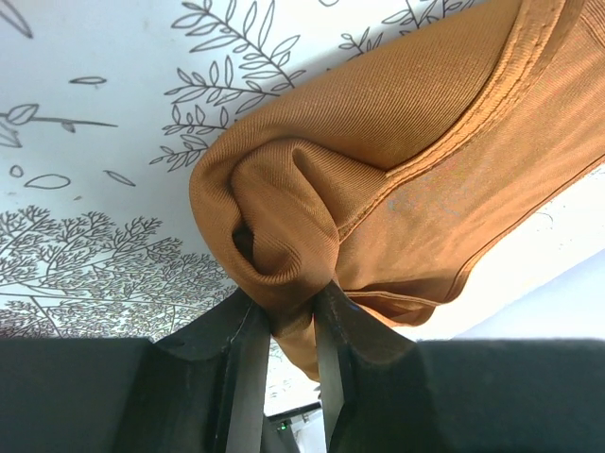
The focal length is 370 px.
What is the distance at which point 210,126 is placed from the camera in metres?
0.090

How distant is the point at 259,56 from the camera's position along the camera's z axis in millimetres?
80

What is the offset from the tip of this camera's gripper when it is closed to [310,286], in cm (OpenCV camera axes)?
(0.6, 0.0, -3.2)

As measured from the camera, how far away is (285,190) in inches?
4.11

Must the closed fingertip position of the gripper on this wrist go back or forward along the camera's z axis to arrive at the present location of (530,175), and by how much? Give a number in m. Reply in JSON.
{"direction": "forward", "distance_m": 0.050}

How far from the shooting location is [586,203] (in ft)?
0.977

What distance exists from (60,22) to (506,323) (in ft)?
2.285

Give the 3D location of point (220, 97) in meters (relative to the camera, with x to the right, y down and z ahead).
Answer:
(-0.017, -0.030, 0.085)

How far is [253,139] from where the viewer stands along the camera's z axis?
95 mm

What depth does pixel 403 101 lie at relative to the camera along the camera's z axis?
98 mm

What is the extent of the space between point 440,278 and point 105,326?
0.220 metres

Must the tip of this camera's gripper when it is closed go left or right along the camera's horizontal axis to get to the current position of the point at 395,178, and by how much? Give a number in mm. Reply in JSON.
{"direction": "right", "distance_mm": 36}

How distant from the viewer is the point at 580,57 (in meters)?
0.127

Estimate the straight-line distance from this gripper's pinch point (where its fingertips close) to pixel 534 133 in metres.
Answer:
0.124

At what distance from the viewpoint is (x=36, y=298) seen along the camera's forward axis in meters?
0.115

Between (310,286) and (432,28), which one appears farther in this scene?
(310,286)

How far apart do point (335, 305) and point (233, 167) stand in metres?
0.047

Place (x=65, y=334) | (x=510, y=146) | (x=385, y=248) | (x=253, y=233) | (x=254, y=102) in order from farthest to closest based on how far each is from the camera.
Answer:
(x=385, y=248) > (x=510, y=146) > (x=65, y=334) > (x=253, y=233) > (x=254, y=102)

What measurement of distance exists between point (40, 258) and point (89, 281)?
19 millimetres

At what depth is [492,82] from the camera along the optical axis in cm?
10.4

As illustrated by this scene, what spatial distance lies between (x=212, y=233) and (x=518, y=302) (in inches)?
24.92

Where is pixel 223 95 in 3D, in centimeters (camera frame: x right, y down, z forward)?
(-1.6, -3.1, 8.4)

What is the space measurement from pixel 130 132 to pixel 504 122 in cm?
13.6

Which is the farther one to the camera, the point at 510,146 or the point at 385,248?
the point at 385,248

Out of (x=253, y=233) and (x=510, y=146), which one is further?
(x=510, y=146)

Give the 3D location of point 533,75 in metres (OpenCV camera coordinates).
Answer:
(0.075, -0.049, 0.116)

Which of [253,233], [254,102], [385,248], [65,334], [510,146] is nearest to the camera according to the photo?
[254,102]
